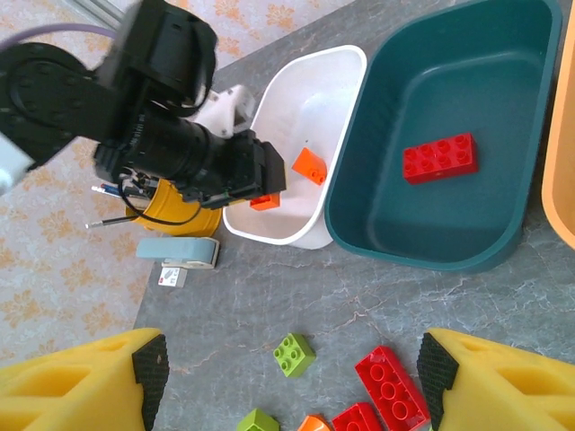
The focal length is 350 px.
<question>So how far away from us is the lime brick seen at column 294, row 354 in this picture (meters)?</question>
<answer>0.356 metres</answer>
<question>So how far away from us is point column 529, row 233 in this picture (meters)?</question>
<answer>0.276 metres</answer>
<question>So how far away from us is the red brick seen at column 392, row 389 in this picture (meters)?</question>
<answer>0.289 metres</answer>
